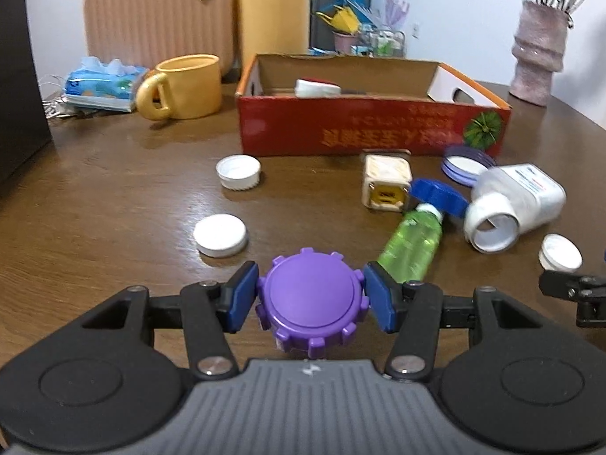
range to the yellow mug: 41.9 centimeters
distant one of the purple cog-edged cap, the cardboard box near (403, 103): the cardboard box
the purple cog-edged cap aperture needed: 4.4 centimeters
